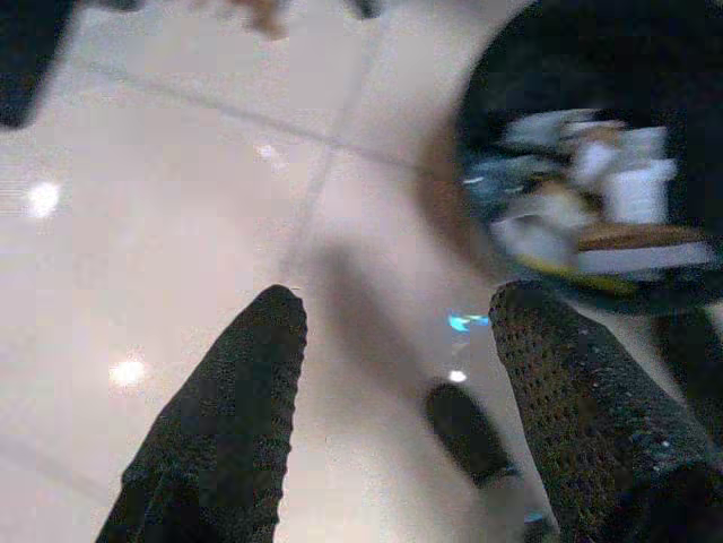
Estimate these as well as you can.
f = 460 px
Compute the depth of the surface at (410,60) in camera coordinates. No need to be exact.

It's roughly 0.59m from the lens.

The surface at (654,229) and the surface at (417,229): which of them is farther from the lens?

The surface at (417,229) is farther.

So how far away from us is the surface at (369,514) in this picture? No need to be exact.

0.54m.

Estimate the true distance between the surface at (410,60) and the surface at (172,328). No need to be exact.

About 0.47m, straight-line.

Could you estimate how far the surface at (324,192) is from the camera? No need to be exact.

Somewhere near 0.60m.

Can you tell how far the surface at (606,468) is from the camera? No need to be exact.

It's 0.06m away.

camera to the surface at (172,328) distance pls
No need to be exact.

That's 0.60m.

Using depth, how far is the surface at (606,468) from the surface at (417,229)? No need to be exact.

Around 0.53m.

